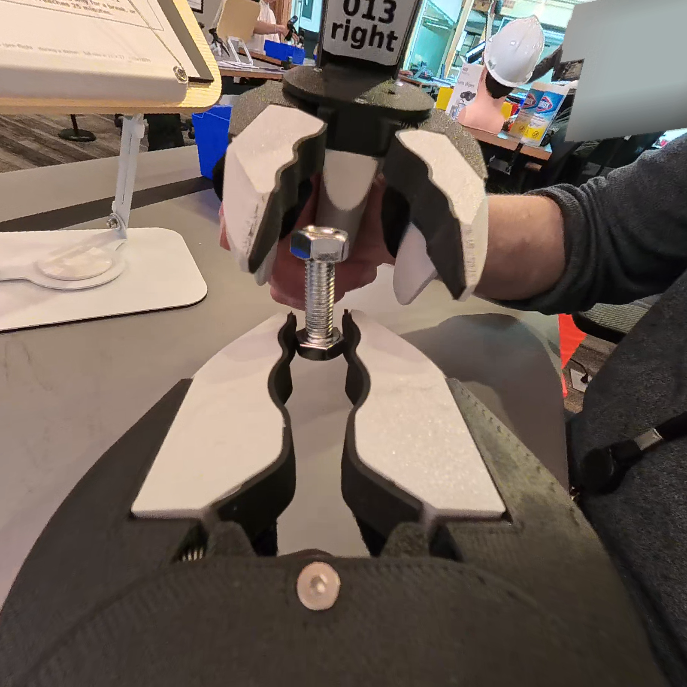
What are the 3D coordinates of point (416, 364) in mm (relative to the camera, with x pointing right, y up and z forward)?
(20, -6, 100)

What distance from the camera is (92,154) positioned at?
94.88 inches

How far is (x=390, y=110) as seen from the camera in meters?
0.15

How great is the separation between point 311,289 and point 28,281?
1.122 ft

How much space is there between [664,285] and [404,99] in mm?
353

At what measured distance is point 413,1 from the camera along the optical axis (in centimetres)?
15.6

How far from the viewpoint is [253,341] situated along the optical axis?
10.6 centimetres

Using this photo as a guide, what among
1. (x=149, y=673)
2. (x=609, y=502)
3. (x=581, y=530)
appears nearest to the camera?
(x=149, y=673)

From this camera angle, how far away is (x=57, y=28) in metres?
0.23

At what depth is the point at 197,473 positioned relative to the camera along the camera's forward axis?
66 millimetres

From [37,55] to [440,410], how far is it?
307 millimetres

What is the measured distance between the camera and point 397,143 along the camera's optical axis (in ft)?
0.46

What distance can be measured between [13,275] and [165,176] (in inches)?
13.75

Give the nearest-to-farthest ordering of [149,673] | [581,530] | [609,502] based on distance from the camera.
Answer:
[149,673] → [581,530] → [609,502]

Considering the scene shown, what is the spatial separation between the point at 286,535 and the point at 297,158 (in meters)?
0.20

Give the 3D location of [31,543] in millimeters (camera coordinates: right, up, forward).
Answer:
(-163, -104, 168)

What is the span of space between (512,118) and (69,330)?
2122 mm

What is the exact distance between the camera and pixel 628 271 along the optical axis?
359 millimetres

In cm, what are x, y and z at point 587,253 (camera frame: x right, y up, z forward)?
(23.7, 8.8, 35.7)

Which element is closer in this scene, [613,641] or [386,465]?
[613,641]

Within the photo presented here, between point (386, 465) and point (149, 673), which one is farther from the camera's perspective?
point (386, 465)

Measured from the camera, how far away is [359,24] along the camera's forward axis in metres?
0.16

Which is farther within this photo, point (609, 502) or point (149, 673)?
point (609, 502)
